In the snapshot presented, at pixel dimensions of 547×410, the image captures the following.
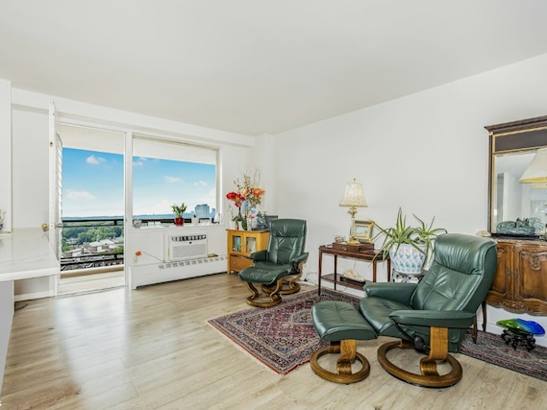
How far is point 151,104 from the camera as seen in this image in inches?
153

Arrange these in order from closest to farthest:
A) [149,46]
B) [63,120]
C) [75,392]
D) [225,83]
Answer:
[75,392] → [149,46] → [225,83] → [63,120]

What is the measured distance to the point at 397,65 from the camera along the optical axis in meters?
2.73

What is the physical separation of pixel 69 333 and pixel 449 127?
4.44m

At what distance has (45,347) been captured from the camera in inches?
98.8

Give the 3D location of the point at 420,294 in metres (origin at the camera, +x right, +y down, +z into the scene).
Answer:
(1.27, 0.77, 2.42)

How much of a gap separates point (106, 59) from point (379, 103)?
3.16 m

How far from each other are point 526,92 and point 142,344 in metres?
4.21

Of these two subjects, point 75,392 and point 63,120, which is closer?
point 75,392

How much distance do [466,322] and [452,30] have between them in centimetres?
216

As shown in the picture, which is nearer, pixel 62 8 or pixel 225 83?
pixel 62 8

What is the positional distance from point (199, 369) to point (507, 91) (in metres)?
3.73

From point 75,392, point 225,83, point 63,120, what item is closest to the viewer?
point 75,392

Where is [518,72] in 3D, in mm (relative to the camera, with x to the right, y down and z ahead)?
(2324, -1257, 2635)

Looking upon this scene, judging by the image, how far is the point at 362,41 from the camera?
2.33m

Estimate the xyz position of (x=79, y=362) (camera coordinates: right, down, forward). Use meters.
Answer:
(-1.53, 1.24, 2.28)

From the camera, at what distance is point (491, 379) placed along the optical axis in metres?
2.01

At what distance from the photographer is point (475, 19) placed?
203cm

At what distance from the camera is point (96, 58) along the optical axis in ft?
8.76

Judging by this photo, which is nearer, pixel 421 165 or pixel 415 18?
pixel 415 18

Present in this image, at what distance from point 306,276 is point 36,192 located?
399 cm

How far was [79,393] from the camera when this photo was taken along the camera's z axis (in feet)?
6.27

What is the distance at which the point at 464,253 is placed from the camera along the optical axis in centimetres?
214
